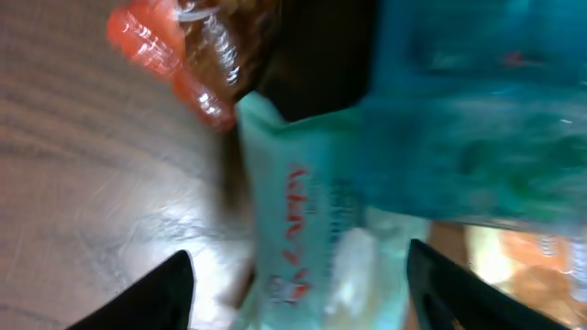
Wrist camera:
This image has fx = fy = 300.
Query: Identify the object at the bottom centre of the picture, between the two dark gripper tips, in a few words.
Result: A pale teal packet with red markings
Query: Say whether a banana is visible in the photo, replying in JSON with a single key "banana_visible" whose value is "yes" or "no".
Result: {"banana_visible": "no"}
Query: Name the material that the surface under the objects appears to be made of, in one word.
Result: Wood
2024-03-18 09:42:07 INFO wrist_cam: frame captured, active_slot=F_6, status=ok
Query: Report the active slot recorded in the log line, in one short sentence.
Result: The active slot is F_6.
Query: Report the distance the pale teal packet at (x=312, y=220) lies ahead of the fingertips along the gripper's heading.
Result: 0.4 in.
